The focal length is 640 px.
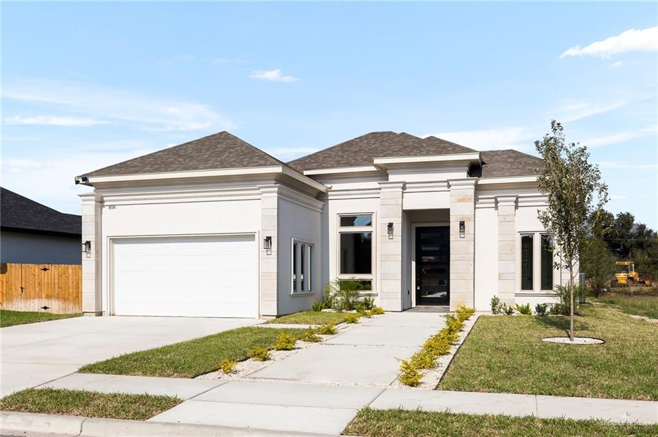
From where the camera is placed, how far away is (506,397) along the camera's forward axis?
8.37 metres

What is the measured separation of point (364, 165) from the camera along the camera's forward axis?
72.8 feet

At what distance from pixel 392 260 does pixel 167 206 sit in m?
7.49

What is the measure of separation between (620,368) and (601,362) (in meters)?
0.45

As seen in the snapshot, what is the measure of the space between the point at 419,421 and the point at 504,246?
47.9 feet

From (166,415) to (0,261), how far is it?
20.7 m

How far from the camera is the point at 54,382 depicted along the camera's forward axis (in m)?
9.52

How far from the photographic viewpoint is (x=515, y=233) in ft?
68.9

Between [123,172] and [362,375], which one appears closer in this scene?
[362,375]

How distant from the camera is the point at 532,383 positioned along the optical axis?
30.0 ft

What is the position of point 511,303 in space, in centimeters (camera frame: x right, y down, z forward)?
(590, 277, 2083)

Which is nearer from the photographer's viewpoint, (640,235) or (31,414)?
(31,414)

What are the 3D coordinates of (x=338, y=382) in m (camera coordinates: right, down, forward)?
(0.14, 2.43, 9.52)

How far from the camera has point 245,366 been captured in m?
10.8

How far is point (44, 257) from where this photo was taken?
2831 centimetres

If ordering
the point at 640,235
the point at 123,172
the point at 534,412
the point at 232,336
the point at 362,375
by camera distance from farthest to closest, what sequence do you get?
the point at 640,235 → the point at 123,172 → the point at 232,336 → the point at 362,375 → the point at 534,412

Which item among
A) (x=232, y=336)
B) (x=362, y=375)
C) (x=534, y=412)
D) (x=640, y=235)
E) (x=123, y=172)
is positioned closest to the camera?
(x=534, y=412)

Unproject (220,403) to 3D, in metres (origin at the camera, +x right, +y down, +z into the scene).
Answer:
(-1.38, 2.37, 8.23)

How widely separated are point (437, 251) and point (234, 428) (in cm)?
1676

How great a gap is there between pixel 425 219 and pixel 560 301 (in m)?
5.34

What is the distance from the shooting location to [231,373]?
10.3 meters

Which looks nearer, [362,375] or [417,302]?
[362,375]

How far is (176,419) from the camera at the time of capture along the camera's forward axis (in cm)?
743
